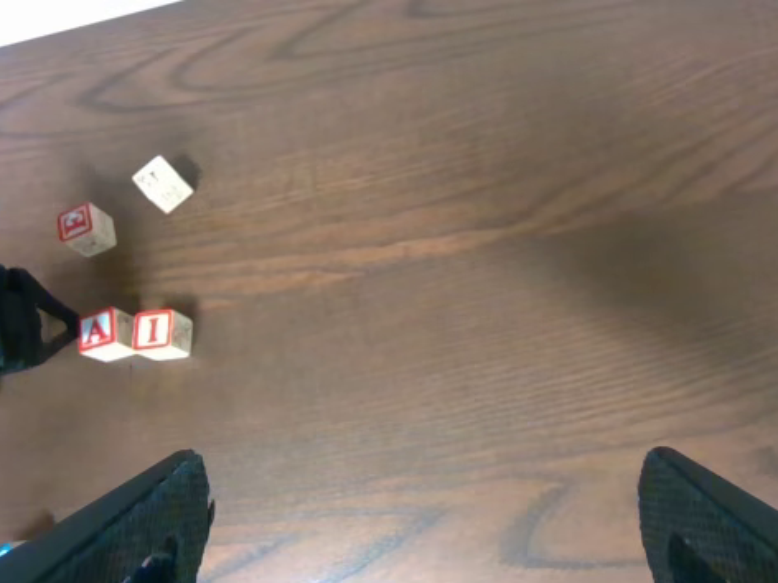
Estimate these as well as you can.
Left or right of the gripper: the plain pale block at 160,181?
left

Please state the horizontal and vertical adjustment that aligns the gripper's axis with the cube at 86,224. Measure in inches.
10.7 inches to the left and 2.3 inches down

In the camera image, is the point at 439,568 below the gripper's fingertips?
yes

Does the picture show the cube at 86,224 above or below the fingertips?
above

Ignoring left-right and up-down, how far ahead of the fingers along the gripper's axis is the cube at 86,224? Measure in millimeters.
346 millimeters

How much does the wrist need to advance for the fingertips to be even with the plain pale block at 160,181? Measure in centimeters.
36.6 centimeters

